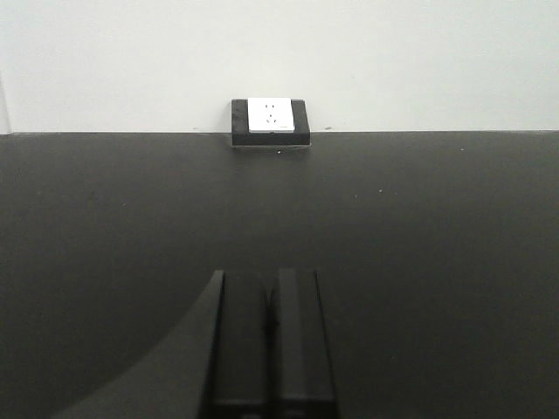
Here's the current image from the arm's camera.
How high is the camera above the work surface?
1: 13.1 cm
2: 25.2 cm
2
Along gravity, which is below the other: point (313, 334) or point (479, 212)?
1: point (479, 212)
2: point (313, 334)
1
